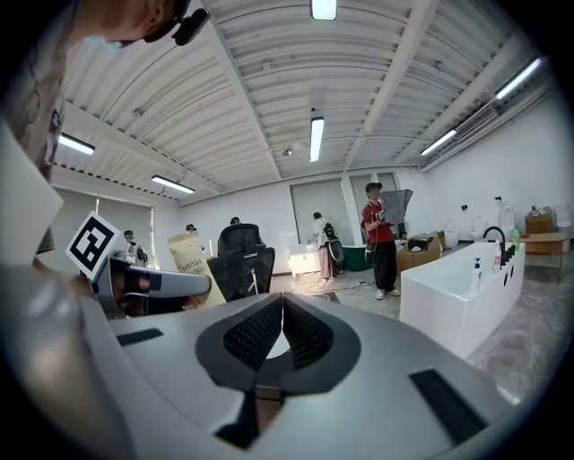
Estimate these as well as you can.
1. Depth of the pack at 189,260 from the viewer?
I'd estimate 16.9 centimetres.
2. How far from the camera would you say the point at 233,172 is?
The depth is 327.6 centimetres.
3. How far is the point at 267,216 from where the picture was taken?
Around 386.0 centimetres.
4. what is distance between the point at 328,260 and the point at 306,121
Around 272.3 centimetres, point to point.
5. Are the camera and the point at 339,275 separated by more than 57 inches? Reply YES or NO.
YES
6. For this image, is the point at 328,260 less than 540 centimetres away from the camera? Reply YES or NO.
YES
